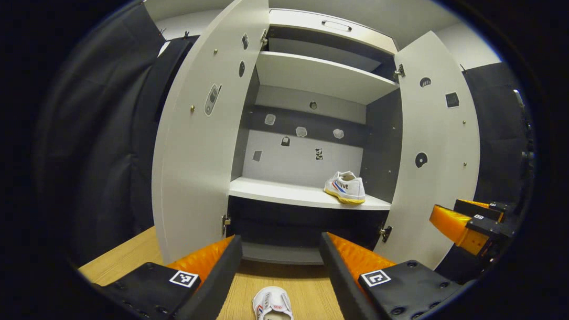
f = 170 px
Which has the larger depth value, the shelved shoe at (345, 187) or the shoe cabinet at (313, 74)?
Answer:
My answer is the shoe cabinet.
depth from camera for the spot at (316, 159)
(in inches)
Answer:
26.3 inches, roughly.
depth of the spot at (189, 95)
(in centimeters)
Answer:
15.5 centimeters from the camera.
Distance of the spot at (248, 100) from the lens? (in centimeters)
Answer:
I'd estimate 51.8 centimeters.
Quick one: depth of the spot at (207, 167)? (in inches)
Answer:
9.9 inches from the camera.
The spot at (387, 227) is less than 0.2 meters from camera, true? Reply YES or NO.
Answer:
NO
